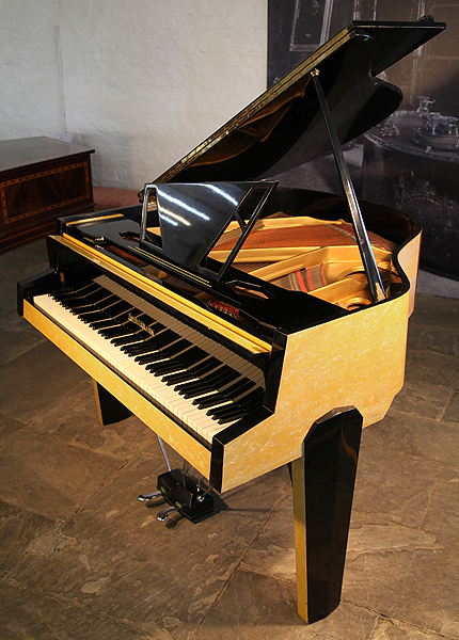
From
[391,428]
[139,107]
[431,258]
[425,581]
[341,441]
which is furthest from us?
[139,107]

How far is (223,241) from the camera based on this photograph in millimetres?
2777

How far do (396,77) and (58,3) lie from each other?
382cm

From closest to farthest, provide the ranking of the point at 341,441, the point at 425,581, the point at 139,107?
1. the point at 341,441
2. the point at 425,581
3. the point at 139,107

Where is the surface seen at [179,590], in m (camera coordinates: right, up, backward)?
(-0.19, -1.01, -2.16)

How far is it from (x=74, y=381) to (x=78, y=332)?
143cm

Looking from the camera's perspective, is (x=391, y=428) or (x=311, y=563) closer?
(x=311, y=563)

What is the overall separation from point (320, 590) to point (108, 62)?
5.71 meters

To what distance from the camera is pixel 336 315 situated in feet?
5.49

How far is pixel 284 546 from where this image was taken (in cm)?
236

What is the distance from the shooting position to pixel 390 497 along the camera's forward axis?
262 cm

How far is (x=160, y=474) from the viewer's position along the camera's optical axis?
108 inches

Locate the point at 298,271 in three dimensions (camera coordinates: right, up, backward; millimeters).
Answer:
(307, 217, -2568)

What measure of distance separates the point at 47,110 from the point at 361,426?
242 inches

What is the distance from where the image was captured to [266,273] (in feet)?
8.12

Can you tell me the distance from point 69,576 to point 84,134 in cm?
543

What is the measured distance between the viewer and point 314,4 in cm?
470

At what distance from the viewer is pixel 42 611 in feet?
6.81

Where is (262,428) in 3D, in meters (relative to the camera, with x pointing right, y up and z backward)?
(0.09, -0.30, -1.58)

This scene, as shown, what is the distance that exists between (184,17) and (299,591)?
5199 millimetres

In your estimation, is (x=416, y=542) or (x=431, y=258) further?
(x=431, y=258)

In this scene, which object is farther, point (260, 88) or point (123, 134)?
point (123, 134)

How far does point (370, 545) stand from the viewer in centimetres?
236
